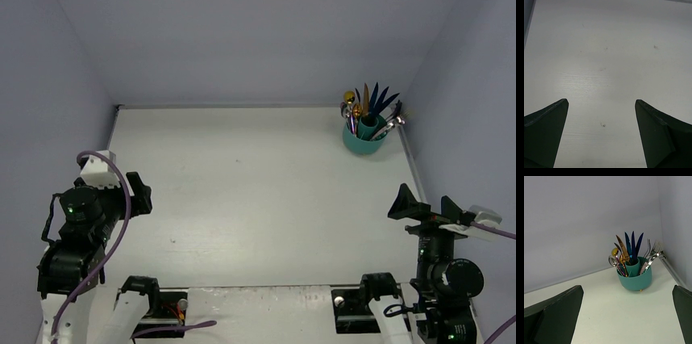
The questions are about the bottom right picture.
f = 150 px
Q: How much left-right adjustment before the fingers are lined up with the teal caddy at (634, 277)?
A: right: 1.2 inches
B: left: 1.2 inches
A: A
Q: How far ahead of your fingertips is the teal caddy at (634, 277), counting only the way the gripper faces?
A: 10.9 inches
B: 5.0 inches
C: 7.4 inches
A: A
